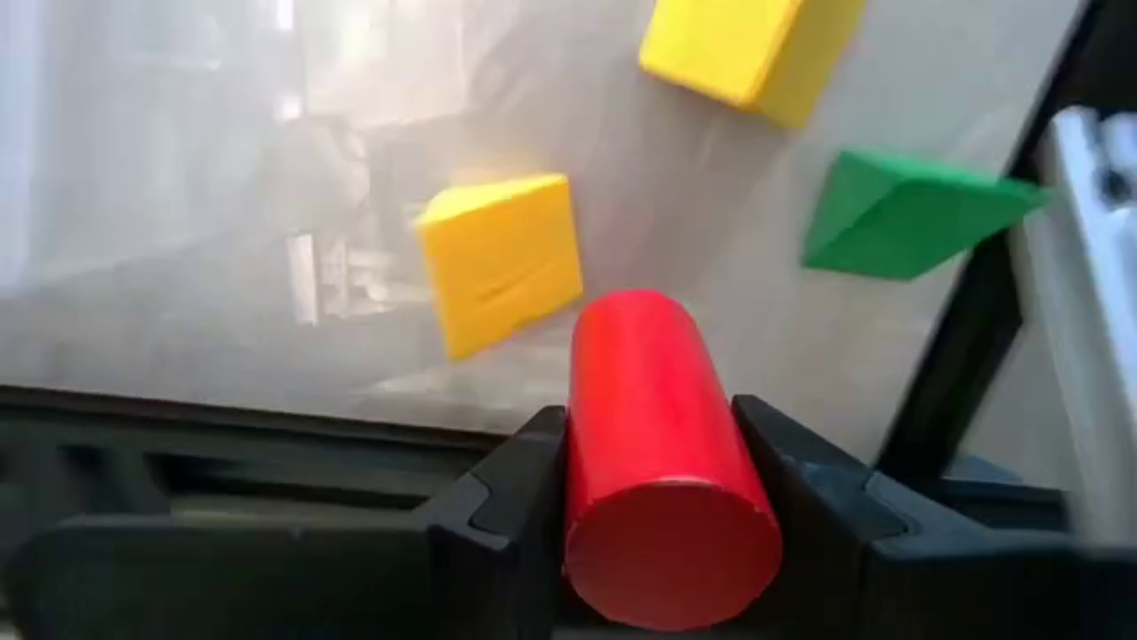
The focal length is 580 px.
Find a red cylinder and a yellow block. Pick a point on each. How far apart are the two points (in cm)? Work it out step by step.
Red cylinder: pixel (672, 536), depth ≈ 7.5 cm
Yellow block: pixel (494, 230), depth ≈ 11.8 cm
Difference in the image plane ≈ 5.5 cm
Depth difference = 11.8 − 7.5 = 4.3 cm
Straight-line distance = √(difference in the image plane² + depth difference²) = √(5.5² + 4.3²) = 7.0 cm
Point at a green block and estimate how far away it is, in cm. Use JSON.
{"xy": [906, 212], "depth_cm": 11.7}
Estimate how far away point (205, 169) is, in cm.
13.2
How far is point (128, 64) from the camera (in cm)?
12.2
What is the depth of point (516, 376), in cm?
15.9
